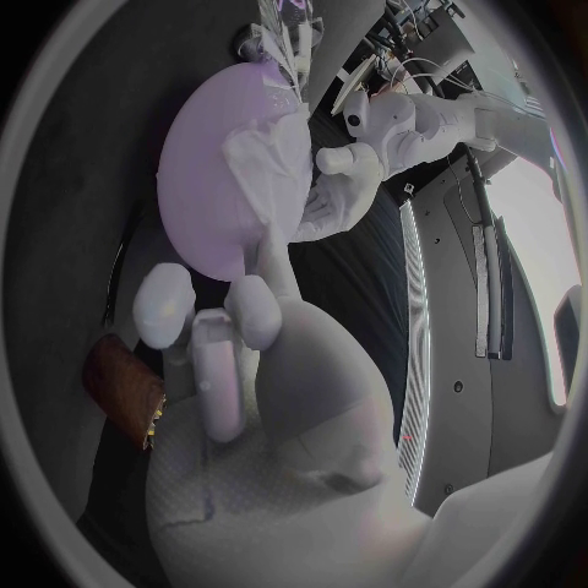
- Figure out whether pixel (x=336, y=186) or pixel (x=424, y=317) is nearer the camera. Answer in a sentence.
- Pixel (x=424, y=317) and pixel (x=336, y=186) differ in depth, and the closer of them is pixel (x=336, y=186).
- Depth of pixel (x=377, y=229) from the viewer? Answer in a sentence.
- From the lens, pixel (x=377, y=229) is about 1.63 meters away.
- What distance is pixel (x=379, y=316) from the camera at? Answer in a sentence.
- The image puts pixel (x=379, y=316) at a depth of 1.24 meters.
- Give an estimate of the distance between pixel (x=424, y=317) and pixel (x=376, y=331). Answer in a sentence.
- The straight-line distance between pixel (x=424, y=317) and pixel (x=376, y=331) is 0.72 meters.
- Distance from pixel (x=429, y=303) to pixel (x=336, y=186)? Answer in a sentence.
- Measured point to point, pixel (x=336, y=186) and pixel (x=429, y=303) are 1.80 meters apart.
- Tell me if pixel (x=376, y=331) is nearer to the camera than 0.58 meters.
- no
